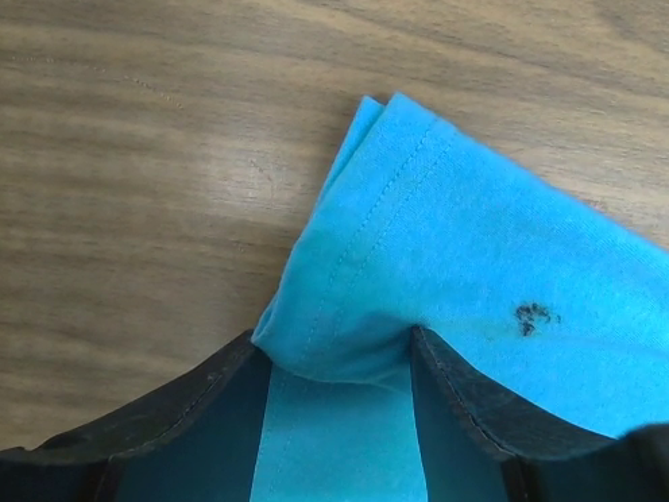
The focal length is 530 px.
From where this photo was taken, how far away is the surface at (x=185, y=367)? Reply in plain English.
Measured from the camera, the surface at (x=185, y=367) is 0.15m away.
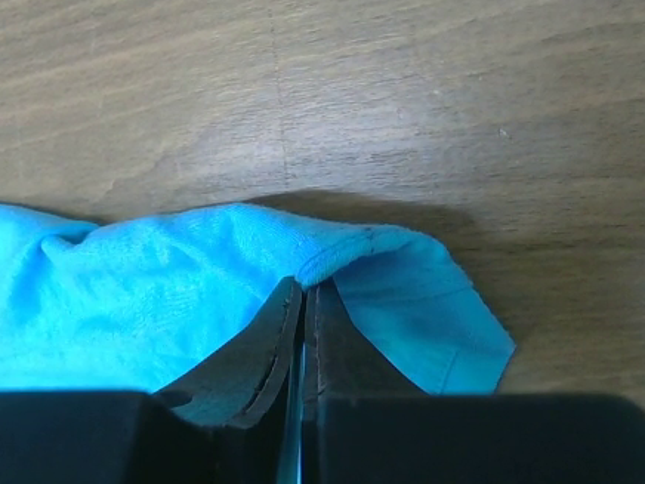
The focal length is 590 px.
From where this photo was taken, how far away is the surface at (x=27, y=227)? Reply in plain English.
Measured from the camera, the surface at (x=27, y=227) is 0.22m away.
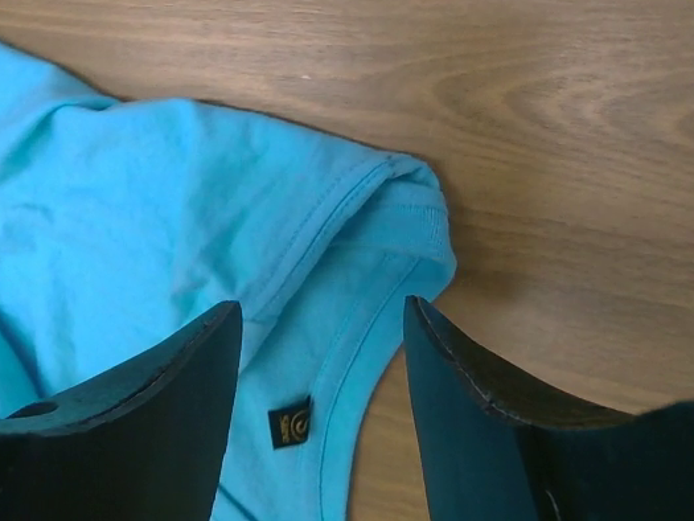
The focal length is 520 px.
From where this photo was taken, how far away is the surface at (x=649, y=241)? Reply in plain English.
Measured from the camera, the surface at (x=649, y=241) is 0.17m away.
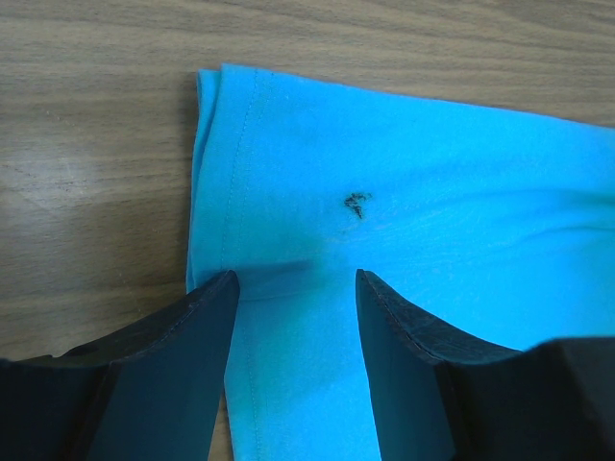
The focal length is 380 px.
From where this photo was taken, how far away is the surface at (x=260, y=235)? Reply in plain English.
Measured from the camera, the surface at (x=260, y=235) is 0.15m away.
